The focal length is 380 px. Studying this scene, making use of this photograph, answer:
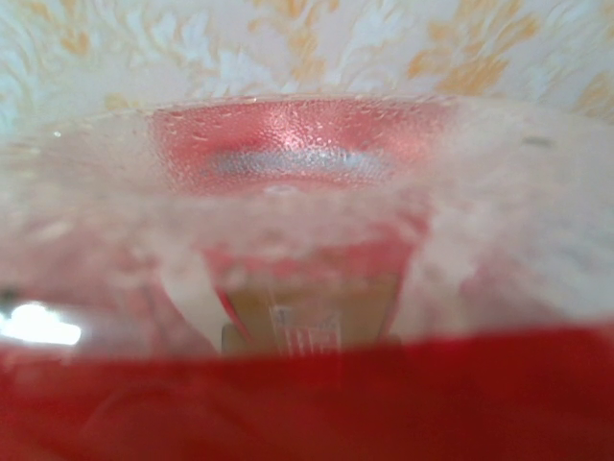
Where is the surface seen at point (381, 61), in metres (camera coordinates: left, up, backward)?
(-0.031, 0.067, -0.150)

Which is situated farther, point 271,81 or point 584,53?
point 584,53

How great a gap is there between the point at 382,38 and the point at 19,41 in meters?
0.122

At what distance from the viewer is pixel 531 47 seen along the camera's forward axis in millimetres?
163

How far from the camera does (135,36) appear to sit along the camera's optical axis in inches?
4.74

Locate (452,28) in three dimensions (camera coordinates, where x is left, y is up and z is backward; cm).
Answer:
(-5.9, 8.0, -14.8)

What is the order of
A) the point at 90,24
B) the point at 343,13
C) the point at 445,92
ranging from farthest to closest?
the point at 445,92, the point at 343,13, the point at 90,24

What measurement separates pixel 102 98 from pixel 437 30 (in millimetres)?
128

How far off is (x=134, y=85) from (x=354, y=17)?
0.082 m

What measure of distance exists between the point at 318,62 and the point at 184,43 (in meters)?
0.049

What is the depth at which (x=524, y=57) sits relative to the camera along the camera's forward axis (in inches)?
6.52

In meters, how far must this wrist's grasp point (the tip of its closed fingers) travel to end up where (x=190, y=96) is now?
0.103

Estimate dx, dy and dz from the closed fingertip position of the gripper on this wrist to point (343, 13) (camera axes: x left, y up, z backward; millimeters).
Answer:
(-14, 114, -42)

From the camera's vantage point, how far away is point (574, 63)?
17.6 cm

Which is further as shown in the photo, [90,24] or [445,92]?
[445,92]

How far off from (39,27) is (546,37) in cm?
19.3

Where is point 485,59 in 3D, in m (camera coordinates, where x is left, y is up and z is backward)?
(-0.079, 0.074, -0.161)

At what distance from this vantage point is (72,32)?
11.5 cm

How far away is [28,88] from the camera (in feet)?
0.396

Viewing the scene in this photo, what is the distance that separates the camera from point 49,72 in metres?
0.120

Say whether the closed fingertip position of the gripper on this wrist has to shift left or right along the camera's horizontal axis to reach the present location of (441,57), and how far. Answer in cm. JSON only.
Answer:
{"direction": "right", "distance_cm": 5.6}

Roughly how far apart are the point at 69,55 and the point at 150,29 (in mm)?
26

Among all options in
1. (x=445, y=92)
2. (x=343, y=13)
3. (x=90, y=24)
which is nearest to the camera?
(x=90, y=24)

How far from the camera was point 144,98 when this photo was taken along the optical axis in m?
0.133

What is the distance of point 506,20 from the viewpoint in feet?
0.498
